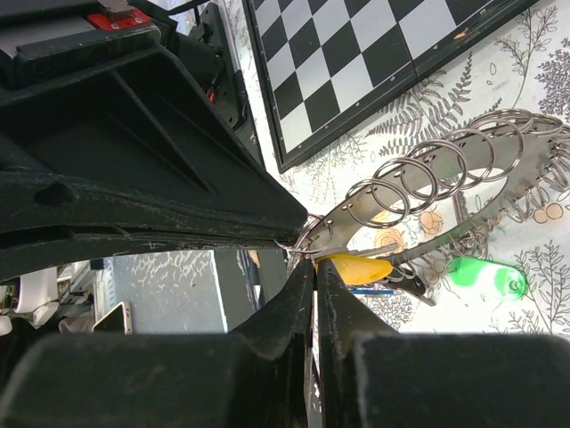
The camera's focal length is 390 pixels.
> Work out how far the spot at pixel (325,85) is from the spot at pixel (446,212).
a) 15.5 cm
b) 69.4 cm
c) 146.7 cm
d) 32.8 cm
a
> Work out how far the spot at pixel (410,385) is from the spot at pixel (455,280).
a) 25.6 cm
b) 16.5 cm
a
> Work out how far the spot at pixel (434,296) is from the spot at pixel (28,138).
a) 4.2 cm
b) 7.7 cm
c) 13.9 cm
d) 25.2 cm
d
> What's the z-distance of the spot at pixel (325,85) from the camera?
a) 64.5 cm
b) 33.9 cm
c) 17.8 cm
b
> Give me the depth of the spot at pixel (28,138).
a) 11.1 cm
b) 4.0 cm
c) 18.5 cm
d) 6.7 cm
a
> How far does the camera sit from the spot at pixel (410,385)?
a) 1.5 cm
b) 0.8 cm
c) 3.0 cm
c
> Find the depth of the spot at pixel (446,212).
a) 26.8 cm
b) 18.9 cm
a
